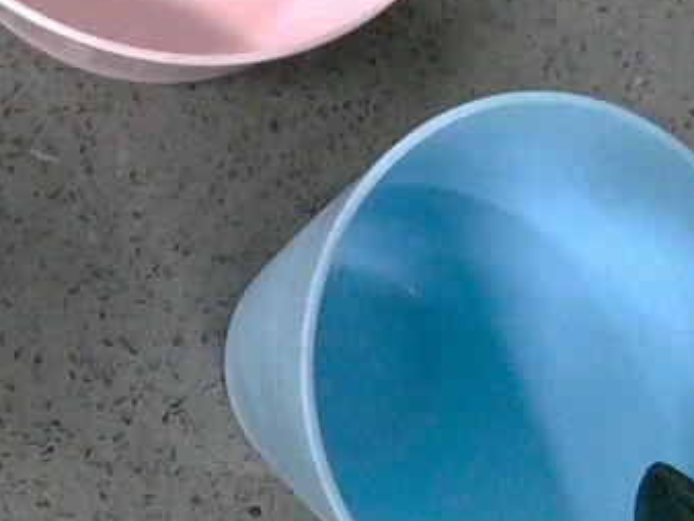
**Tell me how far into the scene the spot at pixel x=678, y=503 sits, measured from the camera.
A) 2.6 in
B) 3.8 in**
B

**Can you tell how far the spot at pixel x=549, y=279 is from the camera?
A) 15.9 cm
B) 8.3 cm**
A

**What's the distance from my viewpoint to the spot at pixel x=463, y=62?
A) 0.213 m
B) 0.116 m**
A

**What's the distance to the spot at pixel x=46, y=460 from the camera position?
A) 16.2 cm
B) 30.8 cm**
A

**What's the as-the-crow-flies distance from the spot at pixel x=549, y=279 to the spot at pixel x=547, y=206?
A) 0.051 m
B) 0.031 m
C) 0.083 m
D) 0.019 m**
D

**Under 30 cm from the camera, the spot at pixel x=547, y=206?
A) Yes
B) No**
A

